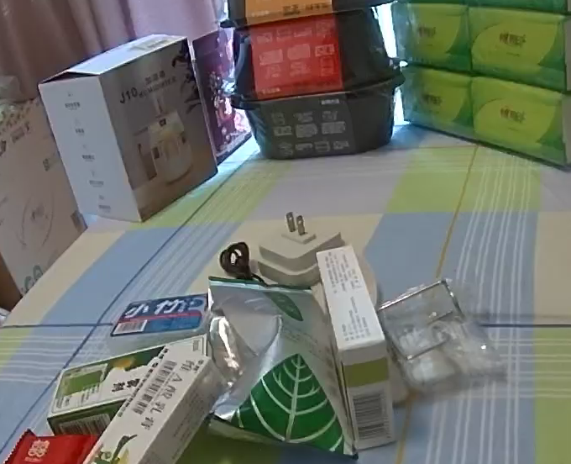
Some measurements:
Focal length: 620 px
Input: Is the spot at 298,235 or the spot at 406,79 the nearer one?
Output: The spot at 298,235.
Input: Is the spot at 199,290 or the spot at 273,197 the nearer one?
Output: The spot at 199,290.
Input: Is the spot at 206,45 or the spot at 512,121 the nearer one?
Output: The spot at 512,121.
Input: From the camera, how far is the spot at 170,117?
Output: 72.1 cm.
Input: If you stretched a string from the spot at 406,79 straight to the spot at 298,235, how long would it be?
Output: 35.6 cm.
